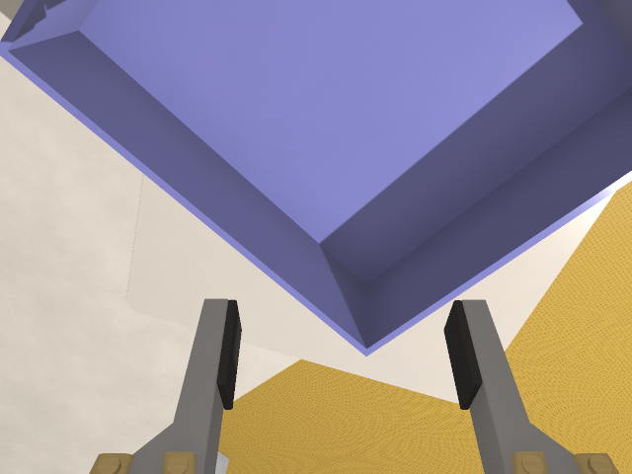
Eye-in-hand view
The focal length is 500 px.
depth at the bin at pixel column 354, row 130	35.4 cm.
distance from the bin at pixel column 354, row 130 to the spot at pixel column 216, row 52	10.8 cm.
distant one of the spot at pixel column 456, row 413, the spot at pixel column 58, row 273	The spot at pixel column 456, row 413.
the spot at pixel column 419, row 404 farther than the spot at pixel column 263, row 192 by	114.7 cm.
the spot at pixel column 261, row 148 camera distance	36.7 cm.
